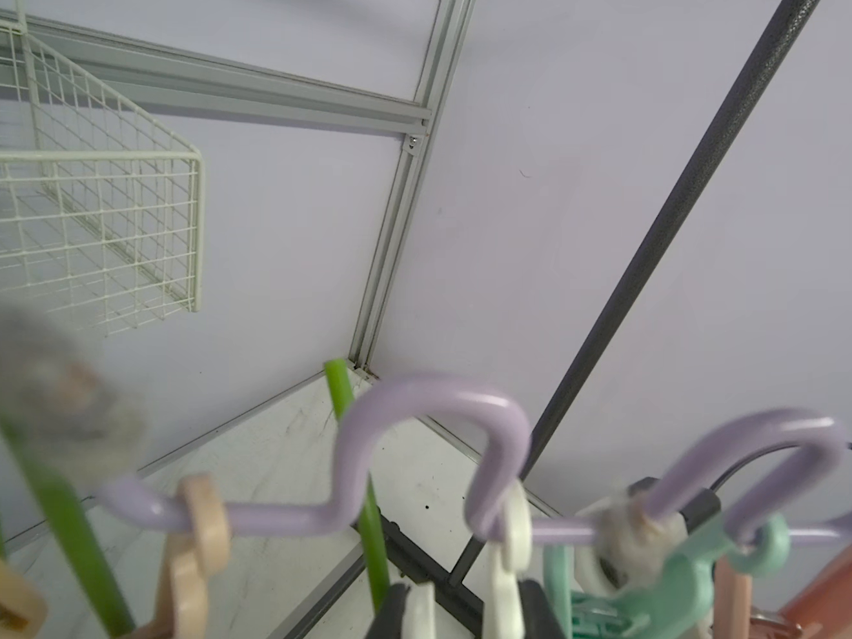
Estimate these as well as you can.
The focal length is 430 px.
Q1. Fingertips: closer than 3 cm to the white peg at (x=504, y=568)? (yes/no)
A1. yes

